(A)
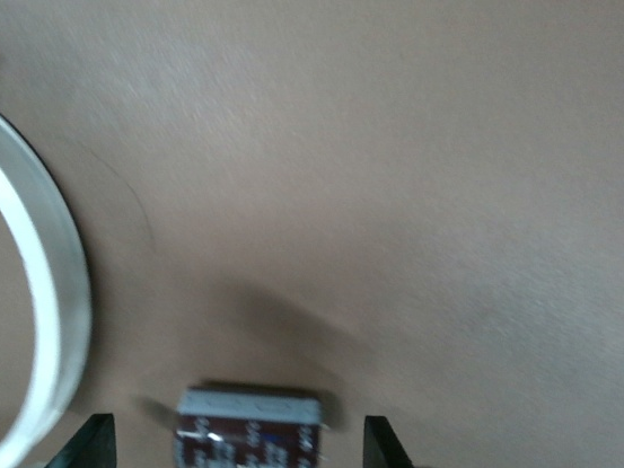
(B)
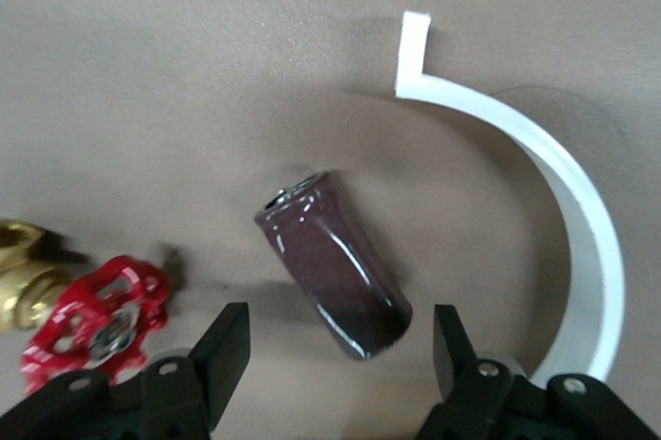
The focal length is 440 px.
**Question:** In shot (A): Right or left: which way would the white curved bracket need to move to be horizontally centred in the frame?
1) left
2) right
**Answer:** 2

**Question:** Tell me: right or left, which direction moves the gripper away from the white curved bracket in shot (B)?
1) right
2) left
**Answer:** 2

